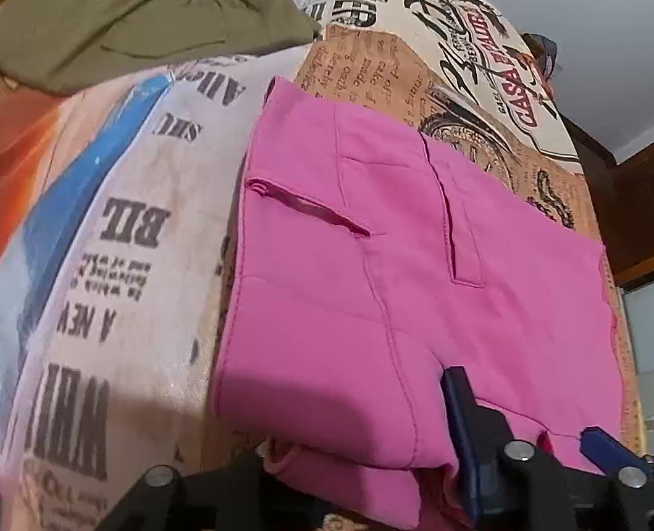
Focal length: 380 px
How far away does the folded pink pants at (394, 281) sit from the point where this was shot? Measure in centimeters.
13.9 cm
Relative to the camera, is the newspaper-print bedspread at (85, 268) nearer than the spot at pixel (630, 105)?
yes
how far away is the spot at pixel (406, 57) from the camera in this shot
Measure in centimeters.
28.4 cm
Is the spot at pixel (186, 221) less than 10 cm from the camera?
no
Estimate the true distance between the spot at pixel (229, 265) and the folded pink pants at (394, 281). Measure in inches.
2.4 in
